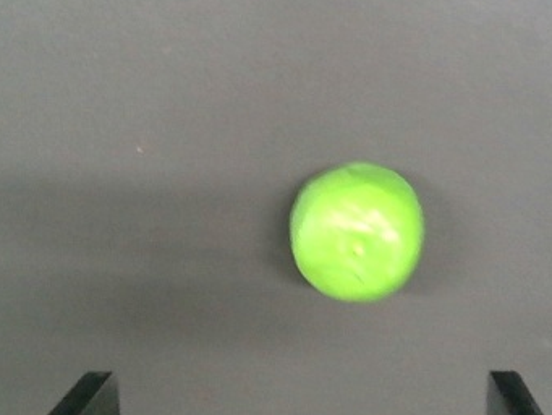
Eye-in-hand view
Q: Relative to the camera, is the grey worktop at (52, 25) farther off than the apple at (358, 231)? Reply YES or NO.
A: YES
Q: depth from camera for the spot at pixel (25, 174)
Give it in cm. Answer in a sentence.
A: The spot at pixel (25, 174) appears at a camera distance of 40.6cm.
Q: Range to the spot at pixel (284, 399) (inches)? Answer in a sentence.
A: The spot at pixel (284, 399) is at a depth of 16.8in.
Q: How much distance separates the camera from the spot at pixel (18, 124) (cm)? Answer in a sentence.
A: Looking through the camera, the spot at pixel (18, 124) is about 39.9cm away.
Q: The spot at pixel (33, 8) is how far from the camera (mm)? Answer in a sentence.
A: The distance between the lens and the spot at pixel (33, 8) is 380mm.
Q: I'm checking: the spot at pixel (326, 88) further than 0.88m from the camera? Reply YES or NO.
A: NO
